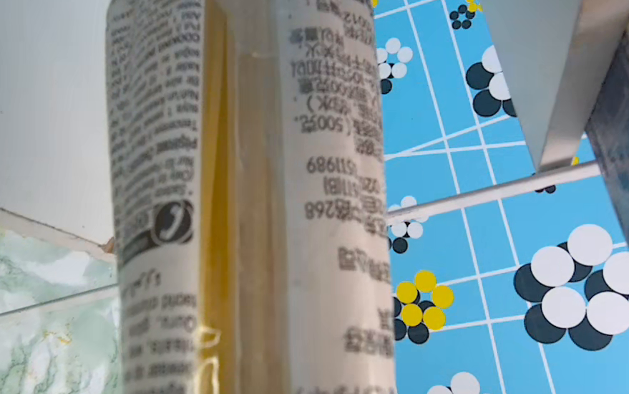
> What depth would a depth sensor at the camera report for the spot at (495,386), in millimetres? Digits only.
638
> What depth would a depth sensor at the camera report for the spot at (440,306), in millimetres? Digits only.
665
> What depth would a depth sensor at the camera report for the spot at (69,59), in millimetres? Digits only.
186
